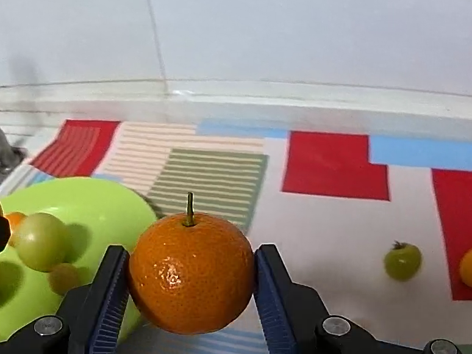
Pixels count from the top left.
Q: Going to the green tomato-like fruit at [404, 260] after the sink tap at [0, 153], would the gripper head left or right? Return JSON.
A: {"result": "right"}
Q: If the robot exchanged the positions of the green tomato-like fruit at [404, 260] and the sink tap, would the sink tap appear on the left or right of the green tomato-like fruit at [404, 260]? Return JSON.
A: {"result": "right"}
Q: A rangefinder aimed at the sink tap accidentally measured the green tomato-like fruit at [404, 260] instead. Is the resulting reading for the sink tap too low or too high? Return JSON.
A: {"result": "too low"}
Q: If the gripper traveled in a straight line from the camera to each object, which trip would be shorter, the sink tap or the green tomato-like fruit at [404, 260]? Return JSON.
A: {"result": "the green tomato-like fruit"}
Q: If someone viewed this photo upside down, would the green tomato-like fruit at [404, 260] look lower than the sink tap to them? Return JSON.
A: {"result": "no"}
